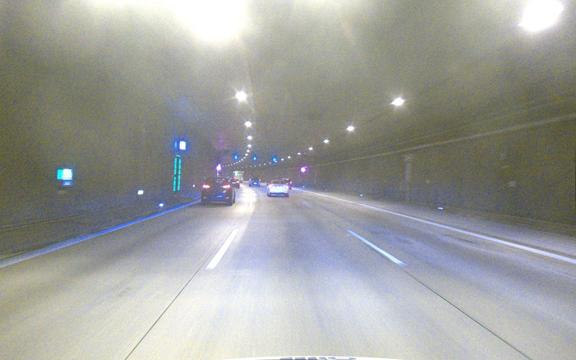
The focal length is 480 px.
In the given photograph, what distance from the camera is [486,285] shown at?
23.8 ft

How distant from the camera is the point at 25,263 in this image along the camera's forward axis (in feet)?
28.4

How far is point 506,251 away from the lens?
10815mm

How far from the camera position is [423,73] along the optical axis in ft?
52.7

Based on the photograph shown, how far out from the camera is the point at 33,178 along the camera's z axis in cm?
1271

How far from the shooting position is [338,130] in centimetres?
3527

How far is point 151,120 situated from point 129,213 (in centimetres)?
738

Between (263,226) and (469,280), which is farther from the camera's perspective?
(263,226)

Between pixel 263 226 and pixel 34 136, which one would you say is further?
pixel 263 226

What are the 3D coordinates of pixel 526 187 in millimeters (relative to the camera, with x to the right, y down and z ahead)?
(9053, 391, 18731)

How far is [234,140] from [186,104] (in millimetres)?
23244

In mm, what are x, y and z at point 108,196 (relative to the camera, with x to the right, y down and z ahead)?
(-7124, 695, 18752)

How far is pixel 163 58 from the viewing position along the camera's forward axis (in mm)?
15889

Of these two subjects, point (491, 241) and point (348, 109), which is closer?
point (491, 241)

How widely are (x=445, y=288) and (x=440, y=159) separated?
874 inches

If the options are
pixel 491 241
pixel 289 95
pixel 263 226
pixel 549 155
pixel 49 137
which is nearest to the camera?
pixel 491 241

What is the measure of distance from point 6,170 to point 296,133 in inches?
1133

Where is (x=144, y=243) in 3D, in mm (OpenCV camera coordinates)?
(-3515, 1495, 11487)

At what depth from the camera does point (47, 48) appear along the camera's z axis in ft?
42.8

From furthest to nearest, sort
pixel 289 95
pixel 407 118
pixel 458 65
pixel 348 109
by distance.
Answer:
pixel 407 118, pixel 348 109, pixel 289 95, pixel 458 65

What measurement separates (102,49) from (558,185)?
15605mm

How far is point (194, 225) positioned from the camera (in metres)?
16.2

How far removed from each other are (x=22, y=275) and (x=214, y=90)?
14503 millimetres
